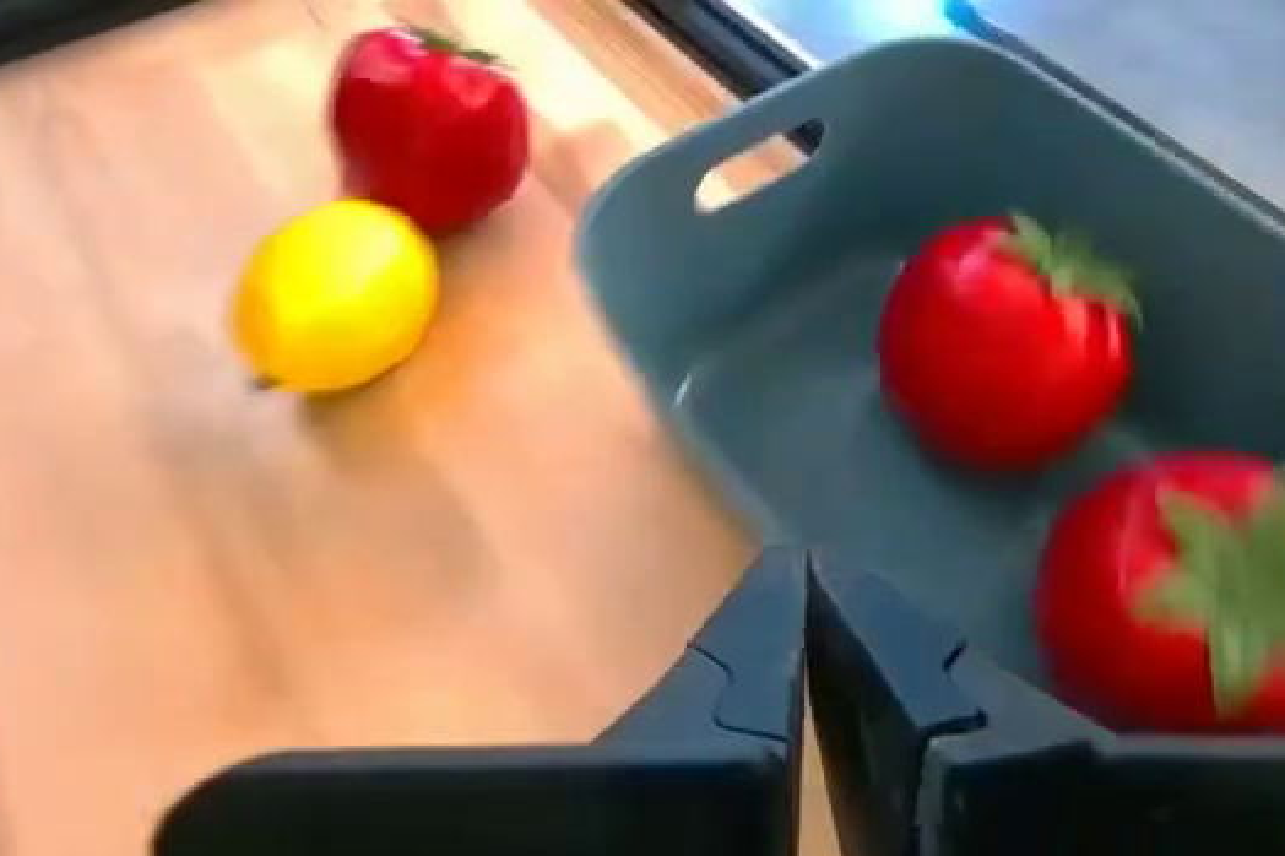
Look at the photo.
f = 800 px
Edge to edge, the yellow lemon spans 6 cm.
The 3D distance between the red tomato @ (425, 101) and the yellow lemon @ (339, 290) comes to 7 cm.
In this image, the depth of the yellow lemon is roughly 23 cm.
